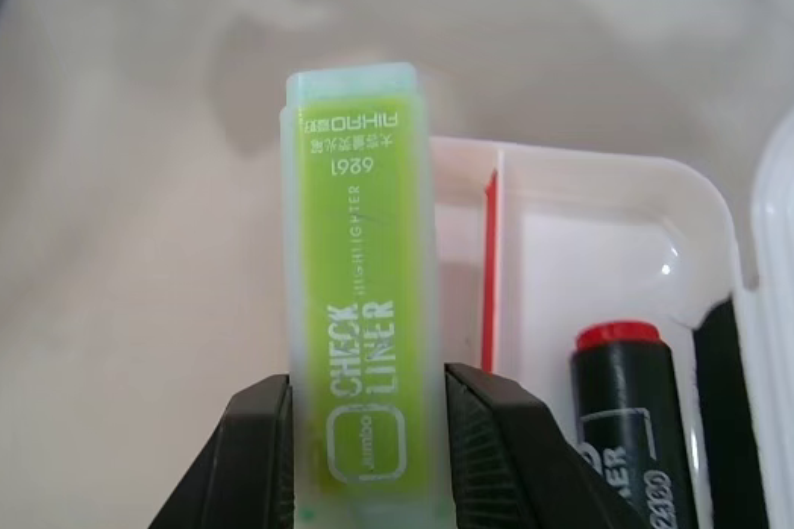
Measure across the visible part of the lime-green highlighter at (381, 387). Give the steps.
True size ~ 2.3 cm
Opposite edges: (293, 390), (443, 386)
Size in the image = sqrt((443 - 293)**2 + (390 - 386)**2) = 150 px
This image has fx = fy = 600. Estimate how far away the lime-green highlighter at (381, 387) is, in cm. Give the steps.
Distance from the camera = focal length * true size / size in the image = 600 * 2.3 / 150 = 9.2 cm
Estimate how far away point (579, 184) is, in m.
0.156
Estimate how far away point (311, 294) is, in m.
0.094
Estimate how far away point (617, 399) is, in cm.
12.7
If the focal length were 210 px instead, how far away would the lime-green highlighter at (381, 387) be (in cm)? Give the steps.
Distance from the camera = focal length * true size / size in the image = 210 * 2.3 / 150 = 3.2 cm
